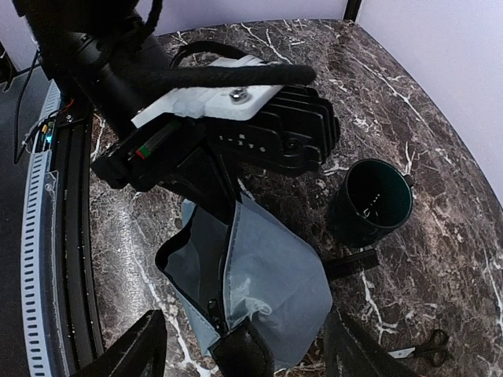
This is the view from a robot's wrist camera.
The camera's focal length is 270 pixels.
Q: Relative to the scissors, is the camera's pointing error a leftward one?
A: yes
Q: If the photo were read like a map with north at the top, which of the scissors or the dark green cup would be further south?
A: the scissors
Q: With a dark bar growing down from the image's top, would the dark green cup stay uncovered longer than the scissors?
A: no
